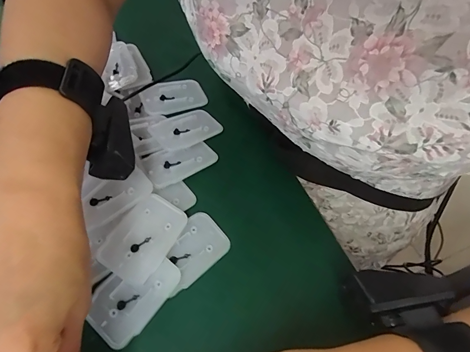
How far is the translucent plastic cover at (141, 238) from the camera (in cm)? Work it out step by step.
Edges: (169, 202), (116, 275)
True size ≈ 7.1 cm
Size in pixels = √((169 - 116)² + (275 - 202)²) = 90 px
Focal length ≈ 340 px
Distance from the camera = focal length × true size / size in pixels = 340 × 7.1 / 90 = 26.8 cm
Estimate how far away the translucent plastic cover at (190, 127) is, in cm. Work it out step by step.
Edges: (154, 139), (217, 121)
True size ≈ 6.6 cm
Size in pixels = √((217 - 154)² + (139 - 121)²) = 66 px
Distance from the camera = focal length × true size / size in pixels = 340 × 6.6 / 66 = 34.0 cm
